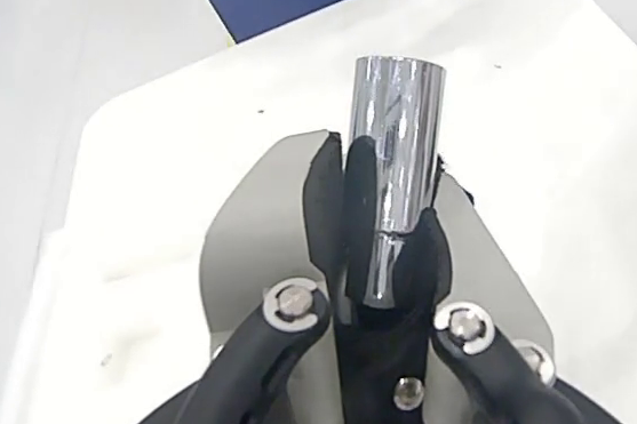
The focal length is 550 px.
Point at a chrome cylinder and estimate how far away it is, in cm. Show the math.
Position in the image: (399, 93)
Opposite edges: (382, 308), (400, 57)
Size in the image = √((400 - 382)² + (308 - 57)²) = 252 px
Physical size ≈ 5.2 cm
Distance from the camera = focal length × physical size / size in the image = 550 × 5.2 / 252 = 11.3 cm
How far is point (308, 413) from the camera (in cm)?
8.9
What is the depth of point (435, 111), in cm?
11.5
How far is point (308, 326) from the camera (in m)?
0.085
